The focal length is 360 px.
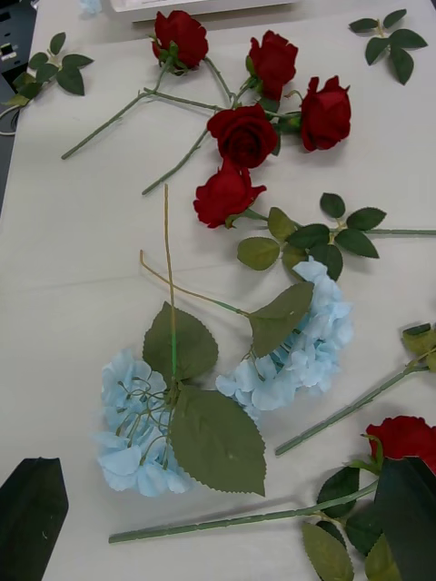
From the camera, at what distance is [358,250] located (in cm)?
42.5

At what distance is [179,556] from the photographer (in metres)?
0.35

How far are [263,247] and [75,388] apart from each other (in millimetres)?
283

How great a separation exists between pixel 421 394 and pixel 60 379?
16.10 inches

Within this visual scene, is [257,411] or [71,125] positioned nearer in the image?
[257,411]

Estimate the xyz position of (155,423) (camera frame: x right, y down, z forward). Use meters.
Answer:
(-0.056, 0.129, 0.347)

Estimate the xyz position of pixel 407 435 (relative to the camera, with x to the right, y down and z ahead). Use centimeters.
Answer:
(17.4, 12.9, 31.7)

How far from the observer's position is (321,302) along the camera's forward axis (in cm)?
33.4

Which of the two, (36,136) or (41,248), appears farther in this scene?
(36,136)

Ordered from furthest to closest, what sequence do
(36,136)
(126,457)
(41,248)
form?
(36,136) → (41,248) → (126,457)

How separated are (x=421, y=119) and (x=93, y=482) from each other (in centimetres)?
64.0

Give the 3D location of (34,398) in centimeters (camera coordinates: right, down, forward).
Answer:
(-21.5, 12.8, 42.5)

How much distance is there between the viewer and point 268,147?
0.45 m

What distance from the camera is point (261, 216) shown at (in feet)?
1.56

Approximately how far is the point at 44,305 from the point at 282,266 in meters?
0.31

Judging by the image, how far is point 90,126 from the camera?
587mm

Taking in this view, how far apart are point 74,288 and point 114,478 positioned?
256 mm

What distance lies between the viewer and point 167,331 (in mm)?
423

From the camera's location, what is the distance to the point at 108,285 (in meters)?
0.47

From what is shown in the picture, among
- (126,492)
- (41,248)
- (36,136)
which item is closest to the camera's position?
(126,492)

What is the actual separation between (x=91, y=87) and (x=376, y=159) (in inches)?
19.40

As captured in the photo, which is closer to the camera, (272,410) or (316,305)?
(316,305)

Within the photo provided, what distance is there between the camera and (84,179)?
0.55 metres
